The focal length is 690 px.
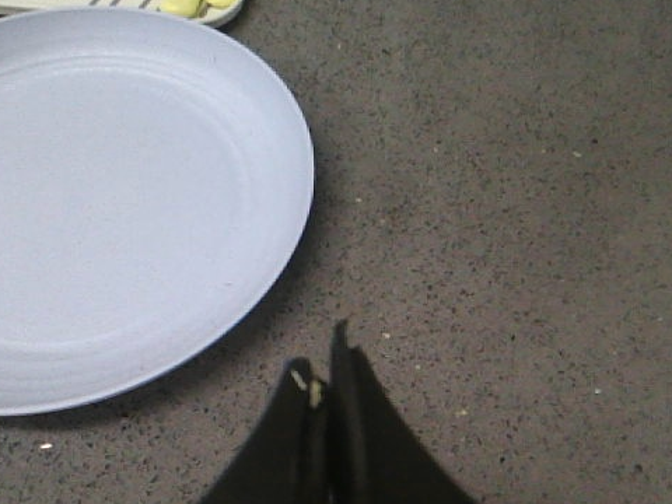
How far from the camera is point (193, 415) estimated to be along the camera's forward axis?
0.278 metres

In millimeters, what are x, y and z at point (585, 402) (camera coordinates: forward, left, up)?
(290, -102, -61)

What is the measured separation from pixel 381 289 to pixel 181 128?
13.8cm

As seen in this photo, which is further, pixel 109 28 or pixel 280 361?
pixel 109 28

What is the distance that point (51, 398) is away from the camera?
25.4 centimetres

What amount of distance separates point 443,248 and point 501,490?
109 mm

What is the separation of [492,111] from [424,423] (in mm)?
182

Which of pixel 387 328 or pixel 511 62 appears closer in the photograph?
pixel 387 328

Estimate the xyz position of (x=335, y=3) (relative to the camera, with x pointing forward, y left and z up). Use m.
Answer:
(0.422, 0.000, 0.154)

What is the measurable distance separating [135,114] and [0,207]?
0.083 meters

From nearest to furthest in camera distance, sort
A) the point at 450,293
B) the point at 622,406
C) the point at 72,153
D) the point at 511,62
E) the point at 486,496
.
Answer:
1. the point at 486,496
2. the point at 622,406
3. the point at 450,293
4. the point at 72,153
5. the point at 511,62

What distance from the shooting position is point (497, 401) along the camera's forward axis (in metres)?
0.288

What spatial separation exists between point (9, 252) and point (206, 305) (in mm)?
98

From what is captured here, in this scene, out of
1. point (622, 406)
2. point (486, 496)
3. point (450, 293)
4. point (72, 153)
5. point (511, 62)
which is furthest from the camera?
point (511, 62)

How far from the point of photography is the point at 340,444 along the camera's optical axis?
9.0 centimetres

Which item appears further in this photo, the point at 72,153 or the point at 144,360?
the point at 72,153

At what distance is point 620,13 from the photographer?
430 mm

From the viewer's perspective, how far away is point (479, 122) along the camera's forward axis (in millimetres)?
373

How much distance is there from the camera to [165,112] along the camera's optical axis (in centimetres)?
36.2

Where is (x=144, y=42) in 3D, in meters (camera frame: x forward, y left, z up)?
(0.365, 0.103, 0.113)

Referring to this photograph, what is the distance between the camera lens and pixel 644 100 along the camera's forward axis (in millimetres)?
388

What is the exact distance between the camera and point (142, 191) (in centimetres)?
33.7
